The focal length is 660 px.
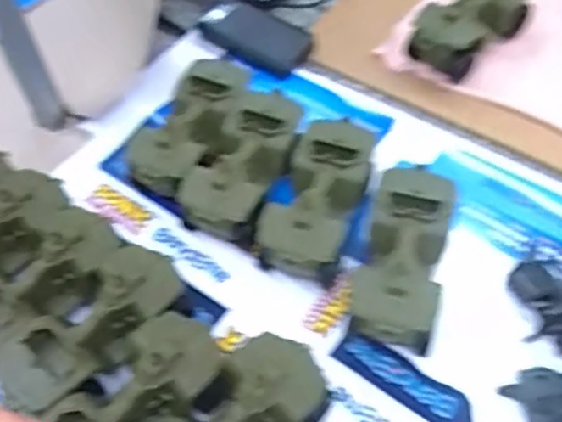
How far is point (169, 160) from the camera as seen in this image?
674 mm

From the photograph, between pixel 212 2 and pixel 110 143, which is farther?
pixel 212 2

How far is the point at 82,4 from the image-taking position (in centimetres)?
88.4

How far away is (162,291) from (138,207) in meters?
0.163

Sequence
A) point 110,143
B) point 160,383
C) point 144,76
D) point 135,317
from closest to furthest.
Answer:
1. point 160,383
2. point 135,317
3. point 110,143
4. point 144,76

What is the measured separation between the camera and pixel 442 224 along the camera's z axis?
2.034ft

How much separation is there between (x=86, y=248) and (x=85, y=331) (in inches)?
3.29

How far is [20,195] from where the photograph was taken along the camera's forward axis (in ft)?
2.103

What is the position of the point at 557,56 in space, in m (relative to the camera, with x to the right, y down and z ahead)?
(0.341, -0.191, 0.820)

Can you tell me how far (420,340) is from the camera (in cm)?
59.4

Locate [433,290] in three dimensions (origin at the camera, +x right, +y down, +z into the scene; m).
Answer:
(0.131, 0.069, 0.567)

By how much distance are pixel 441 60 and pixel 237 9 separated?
0.936 feet

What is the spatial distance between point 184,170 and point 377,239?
0.679 feet

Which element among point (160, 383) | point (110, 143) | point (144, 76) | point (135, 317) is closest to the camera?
point (160, 383)

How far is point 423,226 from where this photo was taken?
24.33 inches

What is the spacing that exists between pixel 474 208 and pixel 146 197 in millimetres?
354

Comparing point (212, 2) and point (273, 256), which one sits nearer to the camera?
point (273, 256)

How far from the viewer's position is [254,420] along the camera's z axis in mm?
529

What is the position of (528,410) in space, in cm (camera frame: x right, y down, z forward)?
(21.2, 17.1, 56.8)

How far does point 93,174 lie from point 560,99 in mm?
571

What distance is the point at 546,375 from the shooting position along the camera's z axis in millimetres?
583

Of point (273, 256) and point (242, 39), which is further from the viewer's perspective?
point (242, 39)

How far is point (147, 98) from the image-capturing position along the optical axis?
82.6cm
